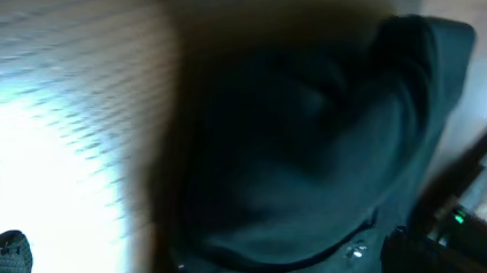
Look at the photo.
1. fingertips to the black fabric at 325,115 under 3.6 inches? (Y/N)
Y
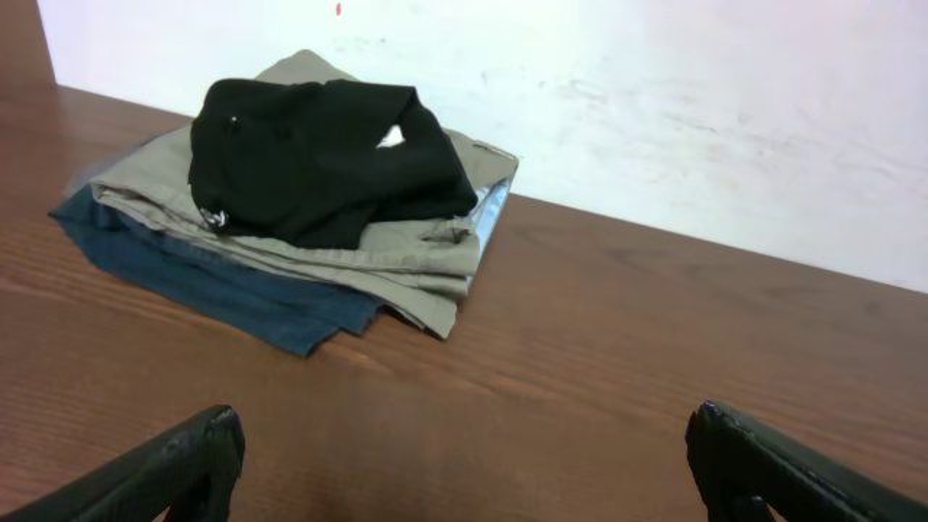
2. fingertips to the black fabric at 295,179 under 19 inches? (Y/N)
Y
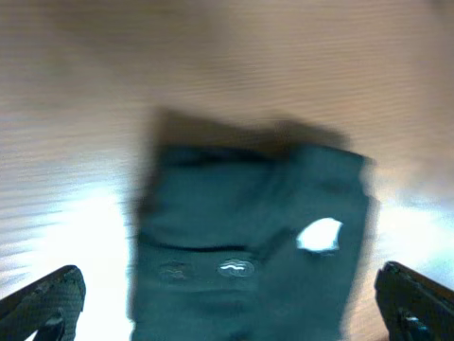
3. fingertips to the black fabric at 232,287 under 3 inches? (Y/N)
N
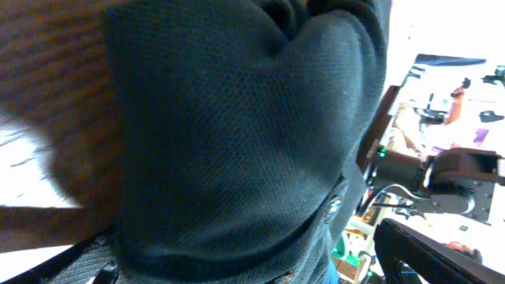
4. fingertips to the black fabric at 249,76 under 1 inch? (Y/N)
N
